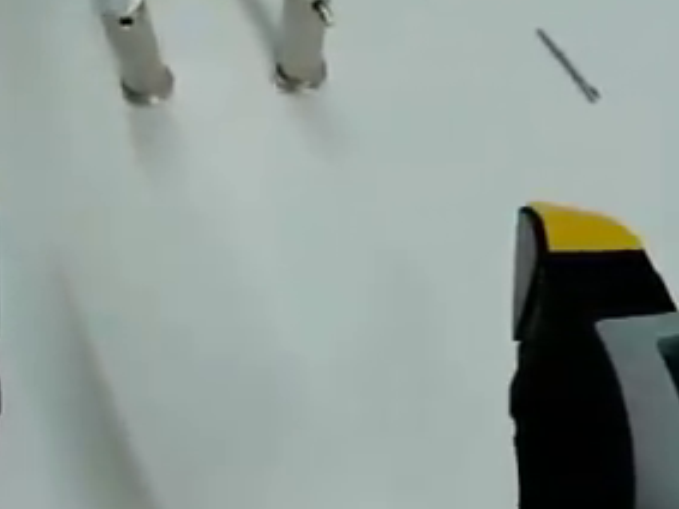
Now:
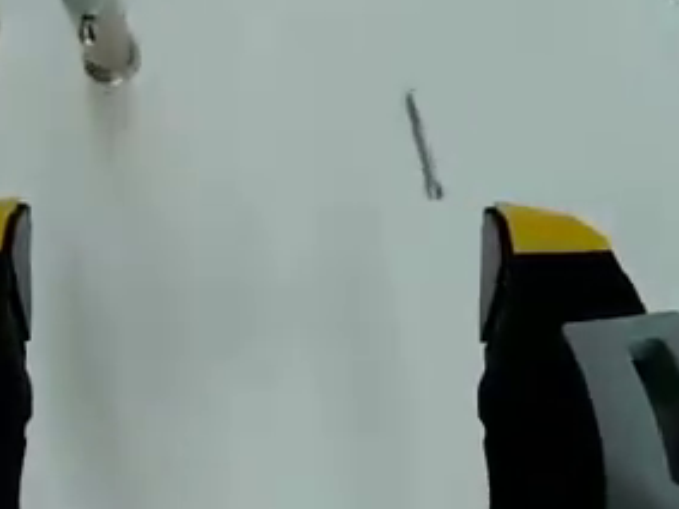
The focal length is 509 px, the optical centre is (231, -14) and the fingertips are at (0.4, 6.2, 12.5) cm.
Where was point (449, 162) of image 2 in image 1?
[594, 70]
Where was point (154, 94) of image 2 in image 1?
[347, 90]
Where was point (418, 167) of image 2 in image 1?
[570, 80]
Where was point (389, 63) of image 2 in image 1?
[515, 14]
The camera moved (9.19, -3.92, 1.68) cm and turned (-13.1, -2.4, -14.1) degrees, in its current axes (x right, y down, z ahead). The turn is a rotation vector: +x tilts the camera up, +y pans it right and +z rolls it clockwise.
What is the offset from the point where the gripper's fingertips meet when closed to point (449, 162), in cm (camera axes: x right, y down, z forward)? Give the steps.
Match in image 1: (594, 70)
Lens distortion: too large to triangulate
Depth ≈ 21.0 cm
Right of the camera ≈ 10.1 cm
Down from the camera ≈ 8.1 cm
Offset = (right, down, depth) - fingertips = (10.1, 8.1, 21.0) - (0.4, 6.2, 12.5) = (9.7, 1.9, 8.5) cm
Between the fingers? no
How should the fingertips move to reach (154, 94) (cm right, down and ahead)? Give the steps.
Match in image 1: (347, 90)
Lens distortion: small
Without the rotation = (347, 90) rotated by (13.1, 2.4, 14.1) degrees = (352, 1)
Parallax in x = 352 - 154 = 198 px
Pixels from centre = 352 - 231 = 121 px
Depth = (focal length * move right - pixels from centre * move ahead) / parallax = (509 * 9.19 - 121 * 1.68) / 198 = (4677.71 - 203.28) / 198 = 4474.43 / 198 = 22.6 cm
Right of the camera = (x - centre x) * depth / focal length = (154 - 231) * 22.6 / 509 = -3.4 cm
Down from the camera = (y - centre y) * depth / focal length = (94 - (-14)) * 22.6 / 509 = 4.8 cm
Offset = (right, down, depth) - fingertips = (-3.4, 4.8, 22.6) - (0.4, 6.2, 12.5) = (-3.8, -1.4, 10.1) cm
Between the fingers? no
